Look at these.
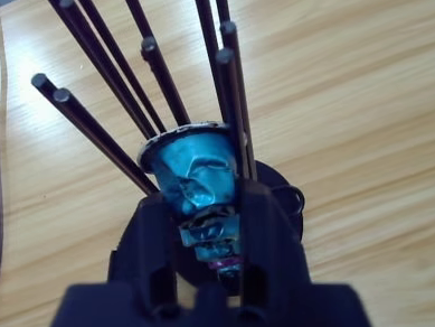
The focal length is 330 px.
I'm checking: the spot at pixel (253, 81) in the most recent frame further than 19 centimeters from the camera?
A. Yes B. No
A.
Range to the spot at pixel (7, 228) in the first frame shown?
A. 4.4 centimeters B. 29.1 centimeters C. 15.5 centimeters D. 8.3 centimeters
B.
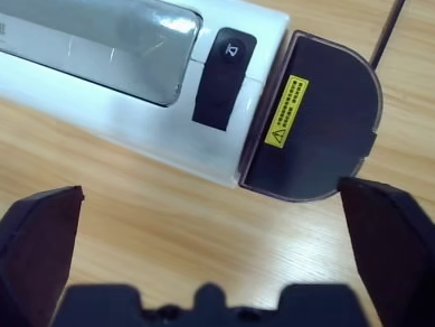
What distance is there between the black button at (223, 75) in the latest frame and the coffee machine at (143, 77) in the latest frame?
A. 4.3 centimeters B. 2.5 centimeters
A.
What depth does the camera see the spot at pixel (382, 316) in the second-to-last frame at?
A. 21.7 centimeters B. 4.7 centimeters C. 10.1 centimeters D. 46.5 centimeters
A.
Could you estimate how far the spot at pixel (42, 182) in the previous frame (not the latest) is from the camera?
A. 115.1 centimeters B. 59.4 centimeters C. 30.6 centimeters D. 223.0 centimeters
C.
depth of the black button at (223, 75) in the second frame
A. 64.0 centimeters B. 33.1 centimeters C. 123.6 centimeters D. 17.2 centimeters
D.
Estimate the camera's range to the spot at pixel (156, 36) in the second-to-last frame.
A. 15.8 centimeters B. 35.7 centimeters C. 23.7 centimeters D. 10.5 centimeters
B.
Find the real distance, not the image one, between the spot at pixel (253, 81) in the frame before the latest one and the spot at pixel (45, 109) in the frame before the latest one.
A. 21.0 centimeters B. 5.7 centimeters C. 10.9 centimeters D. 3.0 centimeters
A.
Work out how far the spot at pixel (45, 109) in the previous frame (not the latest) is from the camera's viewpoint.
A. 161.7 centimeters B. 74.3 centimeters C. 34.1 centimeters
C.
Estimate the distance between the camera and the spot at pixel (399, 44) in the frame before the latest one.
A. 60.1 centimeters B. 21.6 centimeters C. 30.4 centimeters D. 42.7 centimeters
C.
